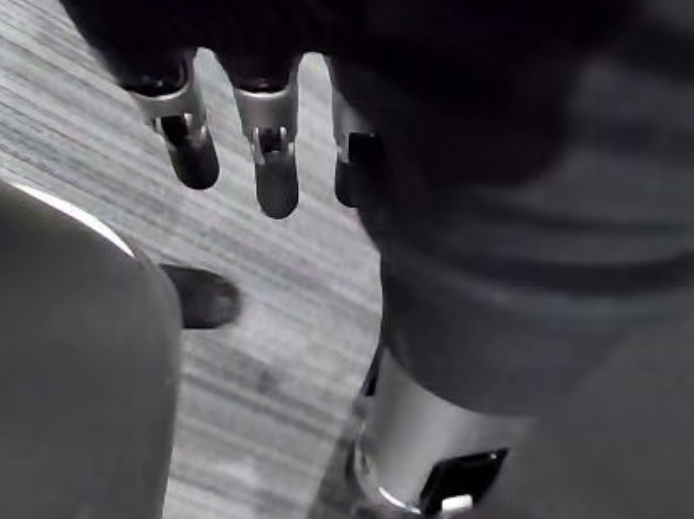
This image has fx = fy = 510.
The distance between the lens and the spot at column 507, row 295 is 78 mm.
From the lens, the spot at column 171, row 69 is about 115 mm away.
Between the spot at column 337, row 285 and the spot at column 389, row 340, the one lying at greater depth is the spot at column 337, row 285.
The picture puts the spot at column 604, row 313 at a depth of 74 mm.
The spot at column 227, row 25 has a depth from the camera of 82 mm.
